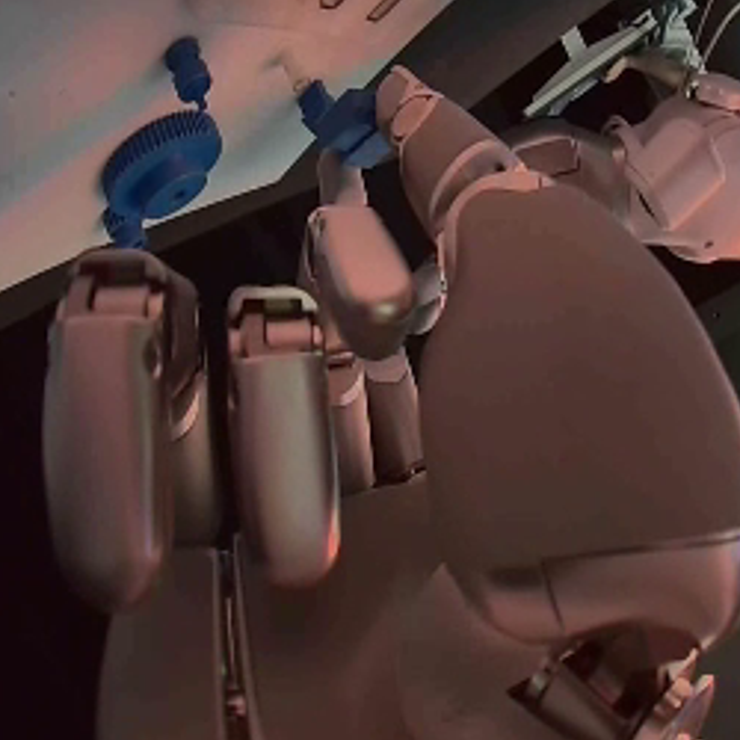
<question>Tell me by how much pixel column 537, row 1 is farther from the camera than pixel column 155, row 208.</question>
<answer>86 millimeters</answer>
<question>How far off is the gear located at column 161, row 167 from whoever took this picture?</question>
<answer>159 millimeters</answer>
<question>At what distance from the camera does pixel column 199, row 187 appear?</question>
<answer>186 millimeters</answer>
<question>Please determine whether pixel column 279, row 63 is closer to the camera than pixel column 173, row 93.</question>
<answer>no</answer>
